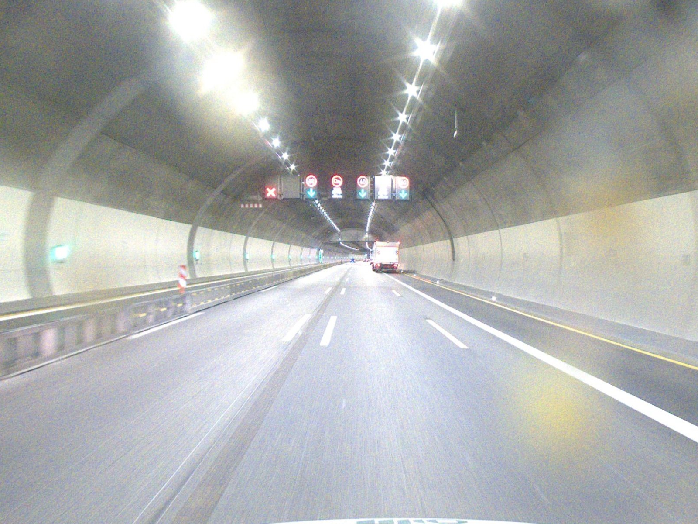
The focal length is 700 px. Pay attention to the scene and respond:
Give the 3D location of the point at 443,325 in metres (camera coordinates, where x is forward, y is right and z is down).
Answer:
(17.39, 2.34, 1.49)

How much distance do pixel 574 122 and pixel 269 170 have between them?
99.3 feet

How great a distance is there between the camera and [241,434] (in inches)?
248

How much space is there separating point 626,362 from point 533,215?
16.6 meters

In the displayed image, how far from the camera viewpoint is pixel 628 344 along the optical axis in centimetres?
1410

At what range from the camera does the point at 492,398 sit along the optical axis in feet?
26.3

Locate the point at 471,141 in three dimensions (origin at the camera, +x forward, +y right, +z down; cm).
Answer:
(2844, 498, -468)

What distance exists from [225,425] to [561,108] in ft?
48.1

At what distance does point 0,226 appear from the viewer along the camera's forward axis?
19.3m

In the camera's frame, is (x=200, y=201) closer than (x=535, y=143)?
No

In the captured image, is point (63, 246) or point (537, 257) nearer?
point (63, 246)

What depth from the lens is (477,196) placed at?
117 ft

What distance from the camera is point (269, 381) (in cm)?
881

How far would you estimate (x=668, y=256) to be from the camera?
52.8 ft

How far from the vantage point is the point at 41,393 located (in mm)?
7813

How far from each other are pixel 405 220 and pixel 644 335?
61.7 m

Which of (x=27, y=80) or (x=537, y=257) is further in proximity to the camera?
(x=537, y=257)

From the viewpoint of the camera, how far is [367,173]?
5510 centimetres

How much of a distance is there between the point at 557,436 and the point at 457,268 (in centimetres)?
4295

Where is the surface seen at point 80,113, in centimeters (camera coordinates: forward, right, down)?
(2022, -761, -400)

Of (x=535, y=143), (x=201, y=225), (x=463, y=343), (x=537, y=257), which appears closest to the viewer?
(x=463, y=343)

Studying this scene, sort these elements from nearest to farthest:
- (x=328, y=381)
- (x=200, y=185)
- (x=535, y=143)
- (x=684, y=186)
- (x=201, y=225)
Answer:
(x=328, y=381) < (x=684, y=186) < (x=535, y=143) < (x=200, y=185) < (x=201, y=225)

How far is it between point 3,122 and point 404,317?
11.2 metres
